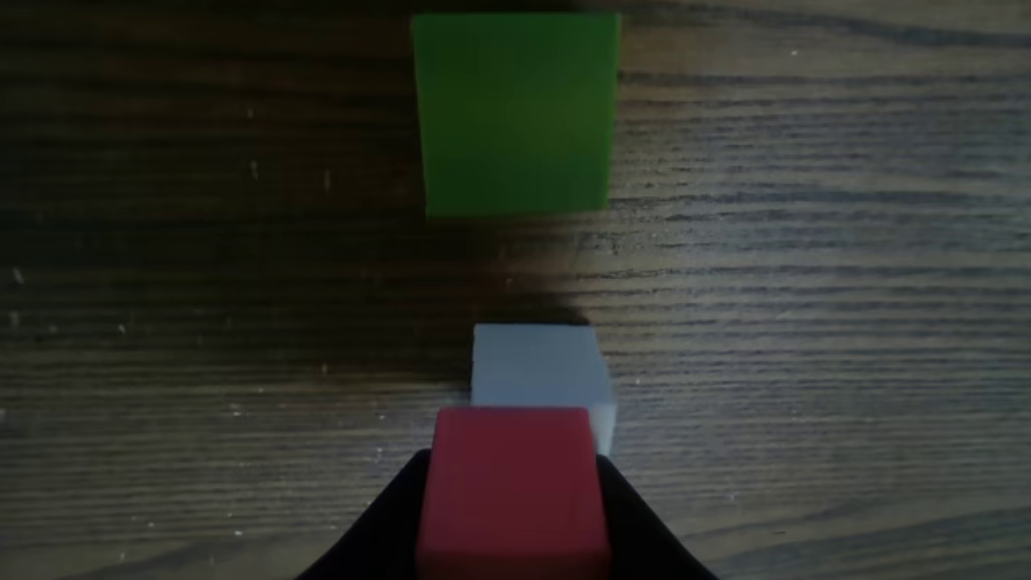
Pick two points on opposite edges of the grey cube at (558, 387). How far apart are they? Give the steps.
Real size: about 2.7 cm
Opposite edges: (470, 383), (612, 390)
Apparent size = sqrt((612 - 470)^2 + (390 - 383)^2) = 142 px
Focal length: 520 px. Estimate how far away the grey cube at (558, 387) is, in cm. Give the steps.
Distance from the camera = focal length * real size / apparent size = 520 * 2.7 / 142 = 9.9 cm
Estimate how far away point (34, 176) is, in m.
0.095
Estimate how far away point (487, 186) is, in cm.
7.3
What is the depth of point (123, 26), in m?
0.085
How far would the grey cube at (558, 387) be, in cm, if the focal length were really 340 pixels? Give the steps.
Distance from the camera = focal length * real size / apparent size = 340 * 2.7 / 142 = 6.5 cm
